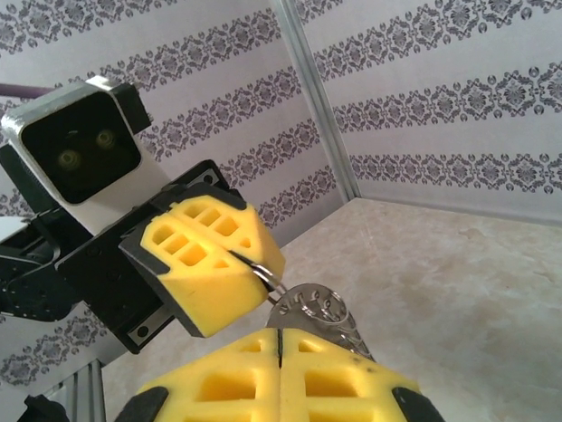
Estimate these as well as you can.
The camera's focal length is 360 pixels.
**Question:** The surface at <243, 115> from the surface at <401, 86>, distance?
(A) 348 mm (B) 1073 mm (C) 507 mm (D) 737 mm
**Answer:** (A)

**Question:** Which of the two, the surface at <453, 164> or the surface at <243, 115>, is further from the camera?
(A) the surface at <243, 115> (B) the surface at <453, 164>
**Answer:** (A)

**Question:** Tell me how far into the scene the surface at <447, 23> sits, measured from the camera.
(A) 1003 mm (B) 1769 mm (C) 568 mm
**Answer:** (C)

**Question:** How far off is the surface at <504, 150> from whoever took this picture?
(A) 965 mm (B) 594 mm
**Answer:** (B)

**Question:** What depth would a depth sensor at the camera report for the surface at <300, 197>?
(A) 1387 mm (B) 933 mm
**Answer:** (B)

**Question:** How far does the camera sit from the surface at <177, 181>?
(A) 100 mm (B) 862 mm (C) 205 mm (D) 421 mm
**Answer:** (C)

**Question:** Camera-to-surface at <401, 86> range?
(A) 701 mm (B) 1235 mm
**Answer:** (A)

